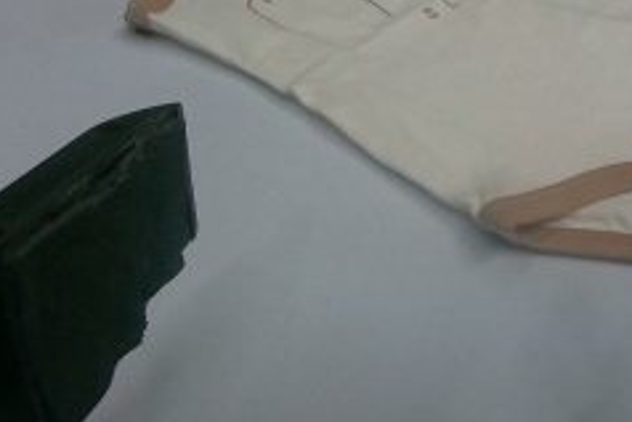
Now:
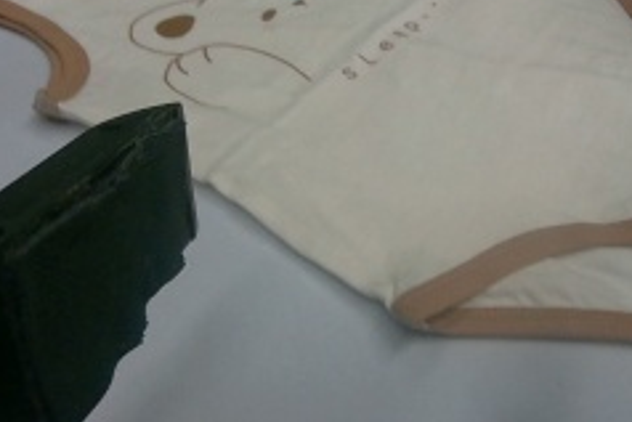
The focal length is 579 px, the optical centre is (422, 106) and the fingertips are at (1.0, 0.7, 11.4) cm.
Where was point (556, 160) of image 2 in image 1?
out of view
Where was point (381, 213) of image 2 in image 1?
[465, 134]
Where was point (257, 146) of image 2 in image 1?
[339, 66]
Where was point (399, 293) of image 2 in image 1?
[486, 205]
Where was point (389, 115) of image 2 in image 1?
[471, 51]
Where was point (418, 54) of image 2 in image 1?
[500, 1]
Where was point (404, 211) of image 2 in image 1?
[489, 134]
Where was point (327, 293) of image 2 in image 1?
[411, 200]
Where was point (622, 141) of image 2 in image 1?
out of view
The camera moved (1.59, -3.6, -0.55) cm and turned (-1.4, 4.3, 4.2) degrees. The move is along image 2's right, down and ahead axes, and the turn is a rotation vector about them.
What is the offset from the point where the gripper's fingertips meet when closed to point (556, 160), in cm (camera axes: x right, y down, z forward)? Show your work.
Same point in image 1: out of view, so can't triangulate
Estimated depth ≈ 24.7 cm
Right of the camera = (x - centre x) * depth / focal length = (556 - 422) * 24.7 / 579 = 5.7 cm
Down from the camera = (y - centre y) * depth / focal length = (160 - 106) * 24.7 / 579 = 2.3 cm
From the fingertips = (right, down, depth) - fingertips = (5.7, 2.3, 24.7) - (1.0, 0.7, 11.4) = (4.7, 1.6, 13.3) cm
Between the fingers? no
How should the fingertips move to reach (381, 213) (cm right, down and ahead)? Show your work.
Same point in image 1: (465, 134)
Lens distortion: small
Corrected for the turn = (465, 134) rotated by (1.4, -4.3, -4.2) degrees = (423, 118)
Parallax in y = 118 - 213 = -95 px
Pixels from centre = 118 - 106 = 12 px
Depth = (focal length * move down - pixels from centre * move ahead) / parallax = (579 * (-3.6) - 12 * (-0.55)) / (-95) = (-2084.4 - (-6.6)) / (-95) = -2077.8 / (-95) = 21.9 cm
Right of the camera = (x - centre x) * depth / focal length = (381 - 422) * 21.9 / 579 = -1.6 cm
Down from the camera = (y - centre y) * depth / focal length = (213 - 106) * 21.9 / 579 = 4.0 cm
From the fingertips = (right, down, depth) - fingertips = (-1.6, 4.0, 21.9) - (1.0, 0.7, 11.4) = (-2.6, 3.3, 10.5) cm
Between the fingers? no
